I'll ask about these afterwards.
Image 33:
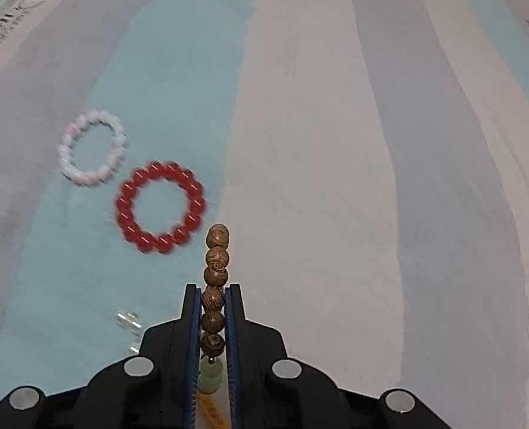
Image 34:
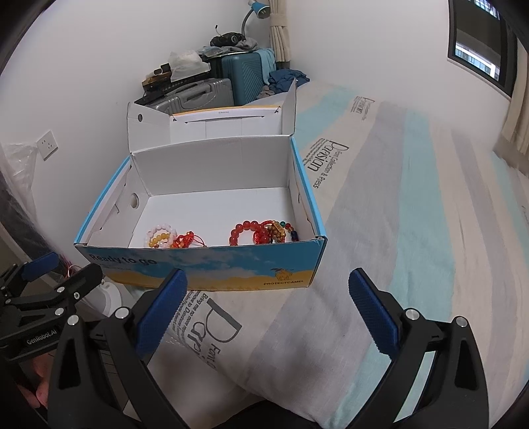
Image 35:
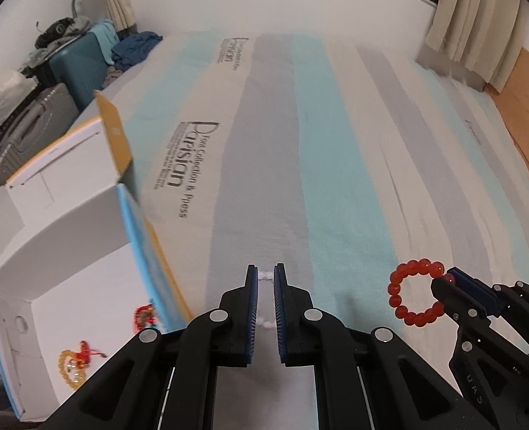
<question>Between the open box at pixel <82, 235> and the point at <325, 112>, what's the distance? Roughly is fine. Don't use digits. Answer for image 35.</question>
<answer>Five hundred eighty-two millimetres.</answer>
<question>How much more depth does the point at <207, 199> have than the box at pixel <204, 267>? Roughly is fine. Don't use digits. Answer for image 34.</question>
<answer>One hundred ninety-one millimetres.</answer>
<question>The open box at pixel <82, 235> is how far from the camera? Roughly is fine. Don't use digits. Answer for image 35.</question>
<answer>Two hundred forty-five millimetres.</answer>
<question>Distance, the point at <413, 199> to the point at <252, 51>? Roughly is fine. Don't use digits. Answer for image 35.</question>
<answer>Seven hundred forty millimetres.</answer>
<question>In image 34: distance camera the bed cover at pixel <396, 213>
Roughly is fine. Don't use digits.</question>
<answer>Three hundred seventy-six millimetres.</answer>
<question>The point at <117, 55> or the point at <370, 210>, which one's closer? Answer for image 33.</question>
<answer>The point at <370, 210>.</answer>
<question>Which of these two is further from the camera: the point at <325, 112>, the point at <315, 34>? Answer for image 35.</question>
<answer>The point at <315, 34>.</answer>
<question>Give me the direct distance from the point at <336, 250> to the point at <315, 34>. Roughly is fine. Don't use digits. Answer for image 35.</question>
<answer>One thousand twelve millimetres.</answer>
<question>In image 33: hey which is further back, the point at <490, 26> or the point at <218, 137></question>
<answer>The point at <490, 26>.</answer>
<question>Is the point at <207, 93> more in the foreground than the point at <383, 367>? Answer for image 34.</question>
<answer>No.</answer>
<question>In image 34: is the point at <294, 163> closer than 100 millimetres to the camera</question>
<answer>No.</answer>
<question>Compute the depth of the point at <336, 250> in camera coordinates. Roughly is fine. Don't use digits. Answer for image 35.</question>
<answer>Three hundred twenty-eight millimetres.</answer>
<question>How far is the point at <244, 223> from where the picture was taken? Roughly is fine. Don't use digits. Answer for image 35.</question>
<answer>Three hundred forty-eight millimetres.</answer>
